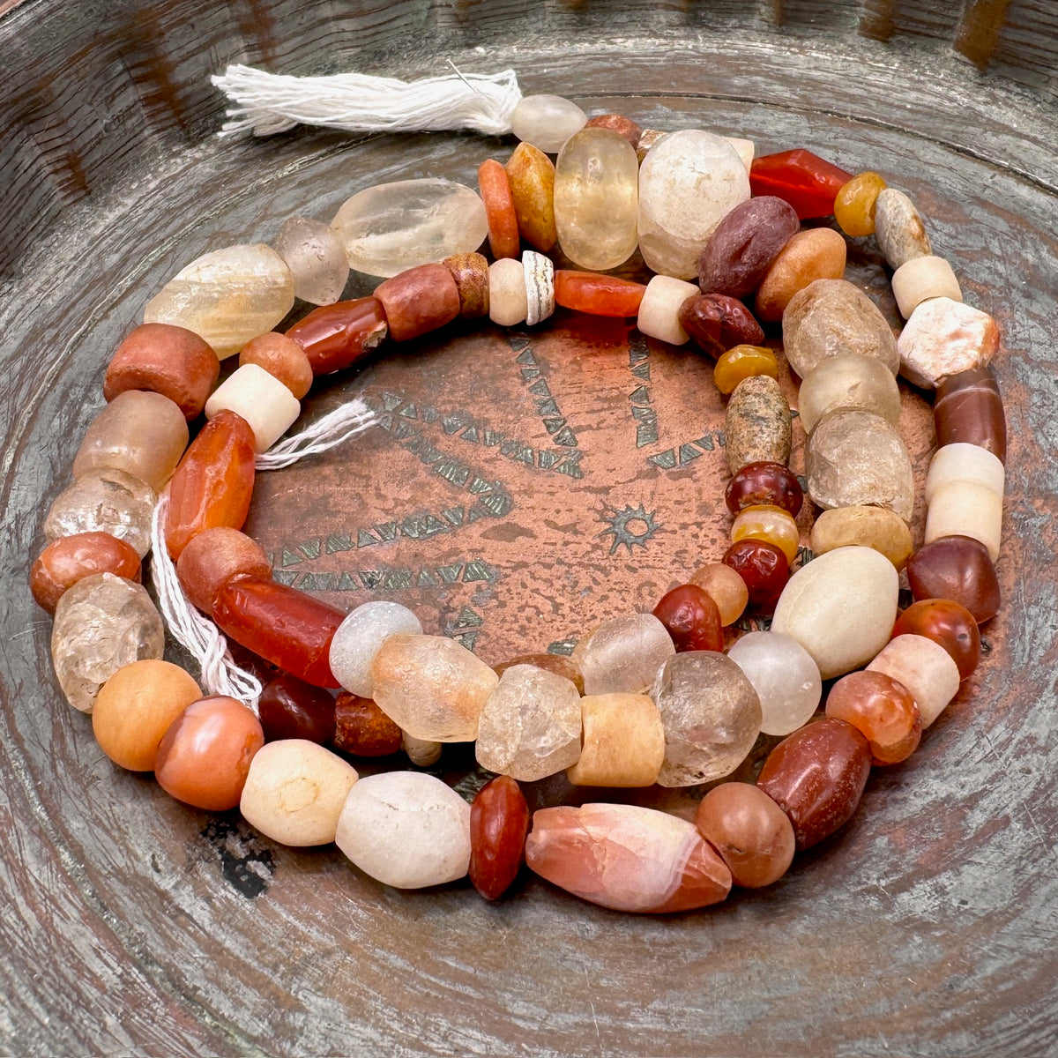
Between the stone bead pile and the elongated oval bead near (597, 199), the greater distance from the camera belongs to the elongated oval bead.
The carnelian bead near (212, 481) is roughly 0.010m across.
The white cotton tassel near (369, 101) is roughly 0.008m across.
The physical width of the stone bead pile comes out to 0.115m.
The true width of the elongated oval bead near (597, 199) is 0.012m.
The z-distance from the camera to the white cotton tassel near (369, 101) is 0.261m.
